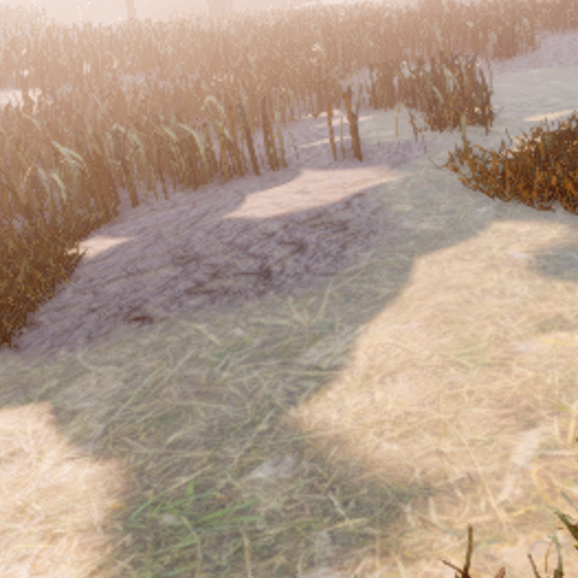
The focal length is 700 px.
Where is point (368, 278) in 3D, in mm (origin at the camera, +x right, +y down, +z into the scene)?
(731, -113, 6291)

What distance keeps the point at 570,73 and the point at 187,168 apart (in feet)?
43.0

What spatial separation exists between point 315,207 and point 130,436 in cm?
499

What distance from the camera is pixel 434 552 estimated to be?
3098mm

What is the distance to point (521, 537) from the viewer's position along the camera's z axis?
10.1ft

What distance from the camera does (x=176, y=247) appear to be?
8407 millimetres

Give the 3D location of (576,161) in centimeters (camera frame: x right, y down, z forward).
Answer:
(337, -149, 788)

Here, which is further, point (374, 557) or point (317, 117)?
point (317, 117)

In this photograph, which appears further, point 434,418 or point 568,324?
point 568,324

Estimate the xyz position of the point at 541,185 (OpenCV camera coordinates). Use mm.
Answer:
(2817, -1155, 7545)

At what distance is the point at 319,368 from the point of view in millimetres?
4881

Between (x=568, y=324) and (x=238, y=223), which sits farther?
(x=238, y=223)

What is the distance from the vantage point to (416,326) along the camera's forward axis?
520 cm

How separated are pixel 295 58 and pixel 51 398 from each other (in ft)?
59.8

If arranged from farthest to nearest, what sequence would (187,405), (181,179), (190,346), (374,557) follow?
(181,179) > (190,346) > (187,405) > (374,557)

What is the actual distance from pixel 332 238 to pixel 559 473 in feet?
14.7

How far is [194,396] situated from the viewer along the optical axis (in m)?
4.86

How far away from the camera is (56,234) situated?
9228 mm

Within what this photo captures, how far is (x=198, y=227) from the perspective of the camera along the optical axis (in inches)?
358

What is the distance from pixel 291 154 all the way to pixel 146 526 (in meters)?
9.87

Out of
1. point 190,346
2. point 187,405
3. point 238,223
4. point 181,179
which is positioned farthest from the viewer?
point 181,179

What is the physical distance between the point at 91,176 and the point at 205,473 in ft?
22.6

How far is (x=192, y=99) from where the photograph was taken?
59.4 ft
